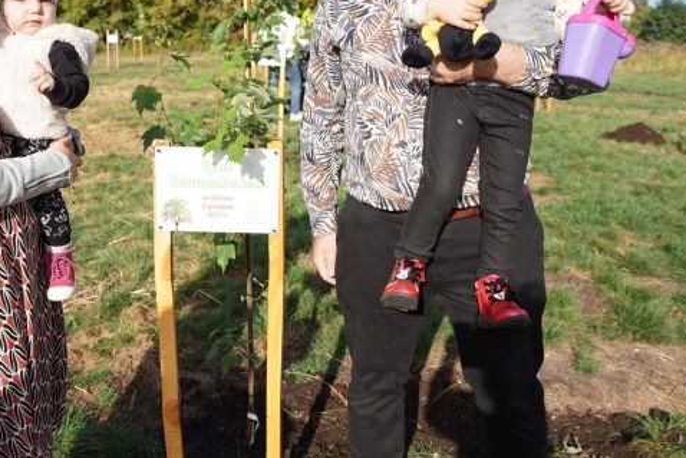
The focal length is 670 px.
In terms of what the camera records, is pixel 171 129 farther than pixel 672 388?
No

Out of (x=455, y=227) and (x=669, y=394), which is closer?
(x=455, y=227)

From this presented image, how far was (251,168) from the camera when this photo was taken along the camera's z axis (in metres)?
2.20

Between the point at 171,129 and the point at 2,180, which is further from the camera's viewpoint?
the point at 171,129

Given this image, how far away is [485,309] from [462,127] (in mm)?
570

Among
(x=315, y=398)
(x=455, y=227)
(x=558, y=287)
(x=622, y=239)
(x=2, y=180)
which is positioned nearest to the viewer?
(x=2, y=180)

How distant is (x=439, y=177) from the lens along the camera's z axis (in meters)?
2.06

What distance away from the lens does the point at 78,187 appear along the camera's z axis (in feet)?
23.9

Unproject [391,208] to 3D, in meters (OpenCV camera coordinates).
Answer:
(0.15, -0.07, 2.22)

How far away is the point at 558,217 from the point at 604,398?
333 centimetres

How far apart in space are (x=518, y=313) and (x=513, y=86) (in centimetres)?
68

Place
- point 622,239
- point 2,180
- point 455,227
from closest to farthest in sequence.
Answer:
point 2,180 → point 455,227 → point 622,239

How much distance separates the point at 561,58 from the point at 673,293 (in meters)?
3.94

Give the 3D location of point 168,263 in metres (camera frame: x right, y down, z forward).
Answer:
(-0.60, 0.12, 2.26)

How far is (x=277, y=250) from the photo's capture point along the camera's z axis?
2.32 m

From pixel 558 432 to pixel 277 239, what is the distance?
195 cm

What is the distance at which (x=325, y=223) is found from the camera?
2426 millimetres

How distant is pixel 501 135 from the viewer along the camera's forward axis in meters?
2.14

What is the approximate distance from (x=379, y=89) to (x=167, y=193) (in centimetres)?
78

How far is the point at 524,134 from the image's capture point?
2170mm

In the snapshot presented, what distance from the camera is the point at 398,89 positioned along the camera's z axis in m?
2.15

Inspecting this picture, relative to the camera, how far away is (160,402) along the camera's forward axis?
3.50 metres

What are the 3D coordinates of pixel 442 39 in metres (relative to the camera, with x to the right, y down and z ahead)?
(0.25, -0.49, 1.76)
